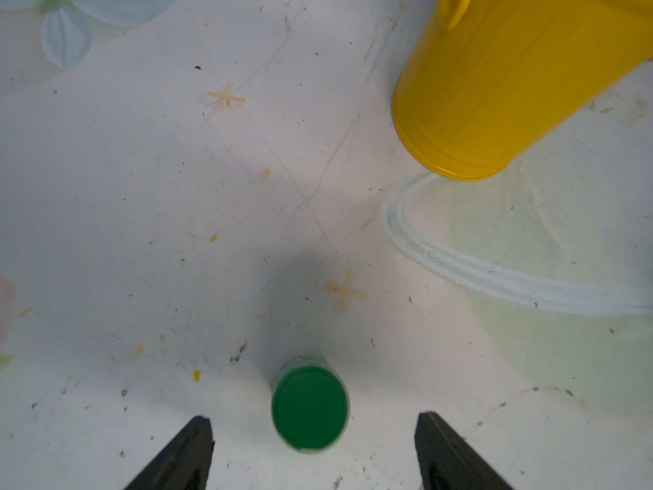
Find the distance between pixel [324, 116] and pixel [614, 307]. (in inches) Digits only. 8.6
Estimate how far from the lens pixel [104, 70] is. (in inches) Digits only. 6.6
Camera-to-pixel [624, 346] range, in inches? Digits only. 6.9
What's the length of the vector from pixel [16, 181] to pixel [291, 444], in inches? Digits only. 7.6
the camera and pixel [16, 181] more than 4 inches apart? yep
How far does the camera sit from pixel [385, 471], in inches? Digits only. 5.4
